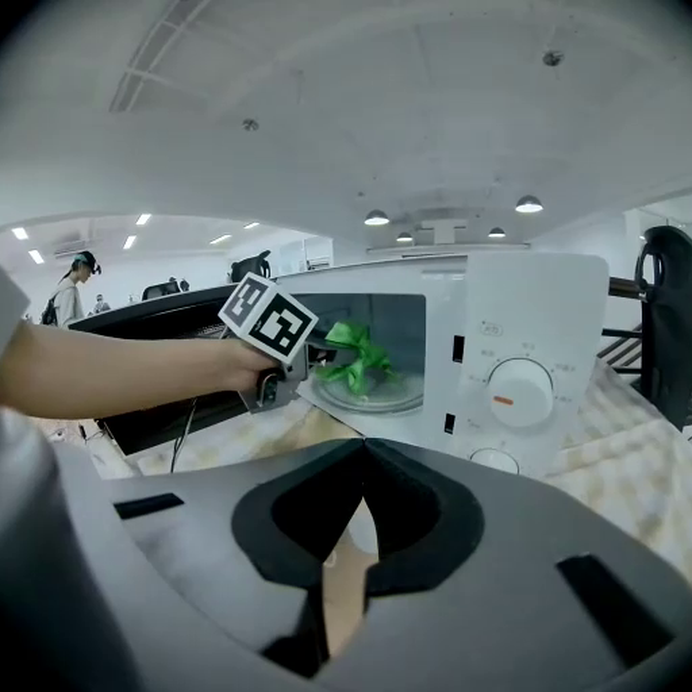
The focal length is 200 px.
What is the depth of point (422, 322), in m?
0.48
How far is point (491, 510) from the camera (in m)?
0.04
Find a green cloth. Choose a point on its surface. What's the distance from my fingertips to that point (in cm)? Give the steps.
Where the fingertips would meet: at (350, 435), depth ≈ 10.7 cm
Green cloth: at (345, 333), depth ≈ 33.8 cm
Forward = object depth − fingertip depth = 33.8 − 10.7 = 23.1 cm
Right of the fingertips ≈ -2.3 cm
Down from the fingertips ≈ -6.3 cm
Straight-line distance = √(forward² + right² + down²) = √(23.1² + (-2.3)² + (-6.3)²) = 24.1 cm
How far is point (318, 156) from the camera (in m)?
2.57
